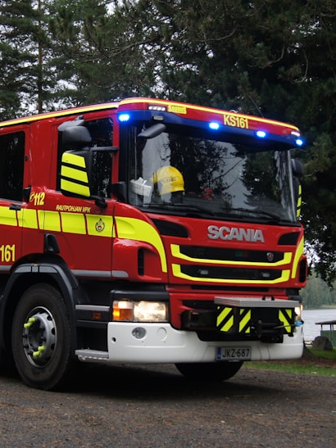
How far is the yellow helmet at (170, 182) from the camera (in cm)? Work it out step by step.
Edge pixels: (152, 183), (182, 176)
Physical span: about 29.8 cm
Span in the image = sqrt((182 - 152)^2 + (183 - 176)^2) = 31 px
Focal length: about 820 px
Depth = focal length * physical span / span in the image = 820 * 29.8 / 31 = 788.3 cm
